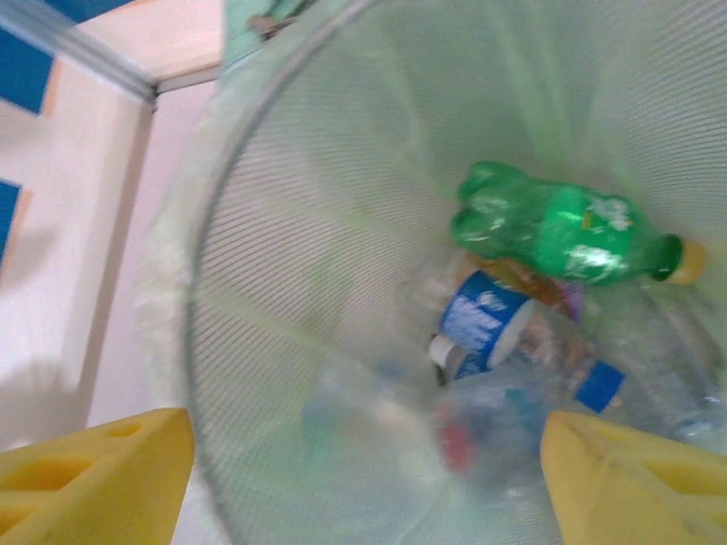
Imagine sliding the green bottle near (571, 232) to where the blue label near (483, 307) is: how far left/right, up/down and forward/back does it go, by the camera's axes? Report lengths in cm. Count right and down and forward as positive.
[-3.9, +4.6, +4.4]
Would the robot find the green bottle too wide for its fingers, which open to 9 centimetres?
No
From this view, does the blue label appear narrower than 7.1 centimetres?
Yes
